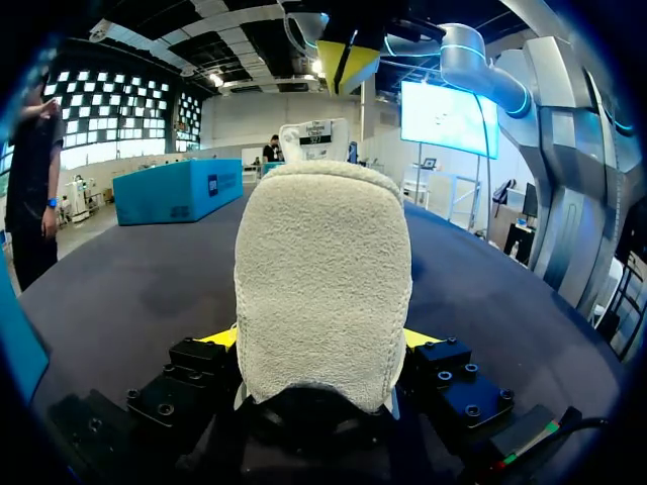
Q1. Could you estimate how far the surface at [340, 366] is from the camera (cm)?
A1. ~6.5 centimeters

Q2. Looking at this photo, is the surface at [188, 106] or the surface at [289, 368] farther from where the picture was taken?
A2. the surface at [188, 106]

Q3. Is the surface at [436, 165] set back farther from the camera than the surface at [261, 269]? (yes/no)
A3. yes

